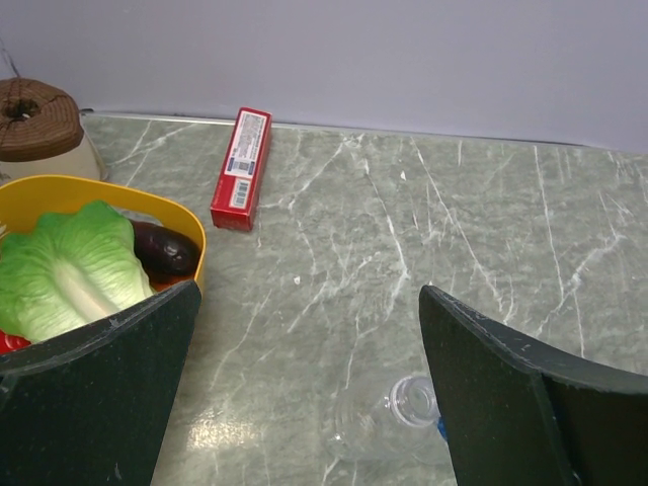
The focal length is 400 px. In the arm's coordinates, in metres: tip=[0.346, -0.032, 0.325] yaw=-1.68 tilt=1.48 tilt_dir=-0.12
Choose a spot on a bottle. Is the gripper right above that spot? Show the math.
Bottle: pixel (366, 414)
Going straight down, the gripper lands at: (264, 431)
Gap right in the image ~ 0.107 m
Gap up in the image ~ 0.023 m
Image right, in the arm's axes = (cos(yaw), sin(yaw)) = (cos(-1.68), sin(-1.68)) = (-0.109, -0.994)
Image up, in the arm's axes = (-sin(yaw), cos(yaw)) = (0.994, -0.109)
Move = gap right * image right + gap up * image up = 0.107 * (-0.109, -0.994) + 0.023 * (0.994, -0.109) = (0.011, -0.109) m
Goal = tip + move = (0.346, -0.032) + (0.011, -0.109) = (0.357, -0.141) m
Length of the move = sqrt(0.011**2 + (-0.109)**2) = 0.110 m
Lined up (within 0.02 m)? 0.110 >= 0.02, so no
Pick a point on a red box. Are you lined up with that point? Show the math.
Red box: pixel (235, 201)
Going straight down, the gripper lands at: (264, 431)
Gap right in the image ~ -0.064 m
Gap up in the image ~ 0.254 m
Image right, in the arm's axes = (cos(yaw), sin(yaw)) = (cos(-1.68), sin(-1.68)) = (-0.109, -0.994)
Image up, in the arm's axes = (-sin(yaw), cos(yaw)) = (0.994, -0.109)
Move = gap right * image right + gap up * image up = -0.064 * (-0.109, -0.994) + 0.254 * (0.994, -0.109) = (0.259, 0.036) m
Goal = tip + move = (0.346, -0.032) + (0.259, 0.036) = (0.605, 0.004) m
Length of the move = sqrt(0.259**2 + 0.036**2) = 0.261 m
Lined up (within 0.02 m)? 0.261 >= 0.02, so no
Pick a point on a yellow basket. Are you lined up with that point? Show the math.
Yellow basket: pixel (32, 196)
Going straight down, the gripper lands at: (264, 431)
Gap right in the image ~ -0.247 m
Gap up in the image ~ 0.178 m
Image right, in the arm's axes = (cos(yaw), sin(yaw)) = (cos(-1.68), sin(-1.68)) = (-0.109, -0.994)
Image up, in the arm's axes = (-sin(yaw), cos(yaw)) = (0.994, -0.109)
Move = gap right * image right + gap up * image up = -0.247 * (-0.109, -0.994) + 0.178 * (0.994, -0.109) = (0.204, 0.226) m
Goal = tip + move = (0.346, -0.032) + (0.204, 0.226) = (0.550, 0.194) m
Length of the move = sqrt(0.204**2 + 0.226**2) = 0.304 m
Lined up (within 0.02 m)? 0.304 >= 0.02, so no
